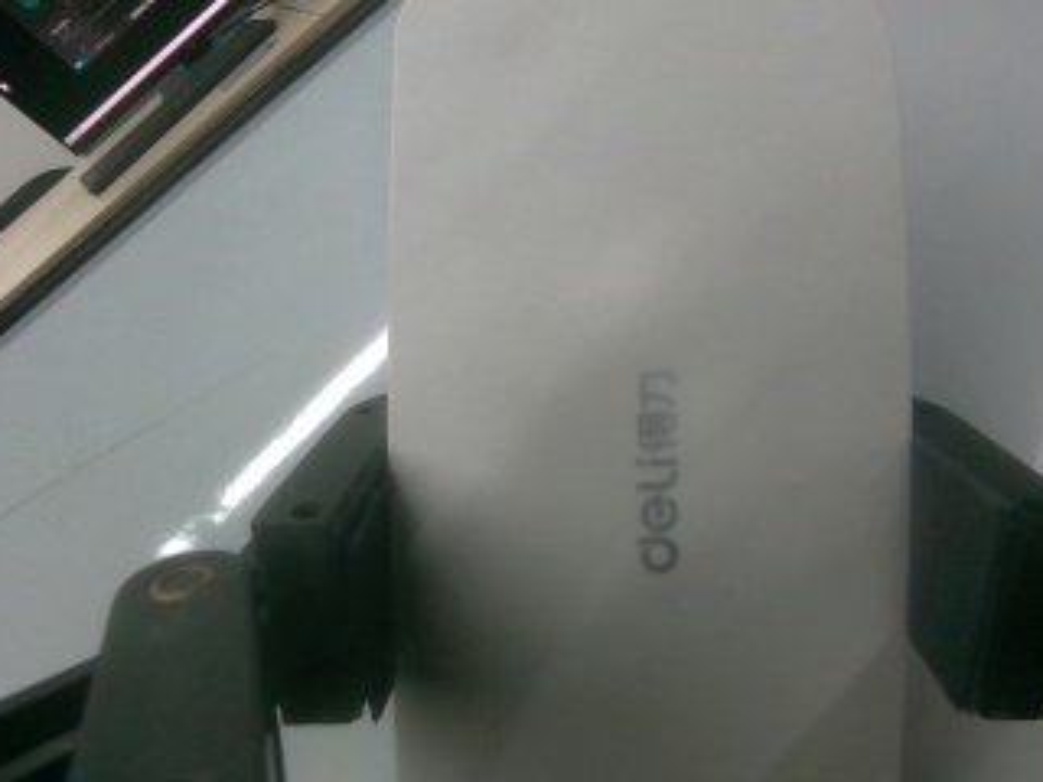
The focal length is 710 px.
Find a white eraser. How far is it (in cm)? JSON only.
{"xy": [643, 324], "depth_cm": 8.7}
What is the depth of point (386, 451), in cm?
8.8
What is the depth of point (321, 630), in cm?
7.2
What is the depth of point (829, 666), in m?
0.085
